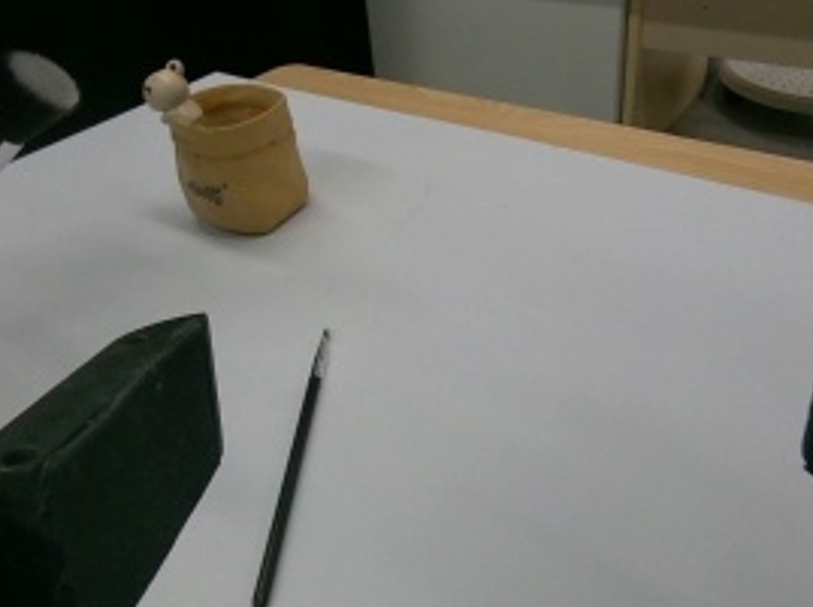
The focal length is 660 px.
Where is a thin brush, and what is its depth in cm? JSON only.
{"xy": [291, 472], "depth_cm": 27.4}
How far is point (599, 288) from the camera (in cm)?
35.8
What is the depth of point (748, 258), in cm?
36.7
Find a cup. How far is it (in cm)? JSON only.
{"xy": [237, 158], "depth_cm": 39.7}
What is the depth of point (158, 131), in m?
0.589
